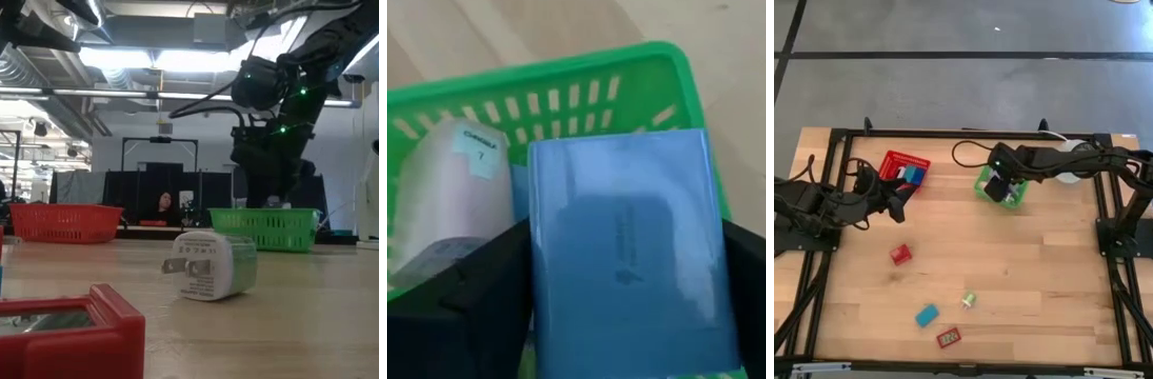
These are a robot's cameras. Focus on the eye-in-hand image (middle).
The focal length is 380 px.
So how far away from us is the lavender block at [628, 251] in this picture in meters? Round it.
0.08
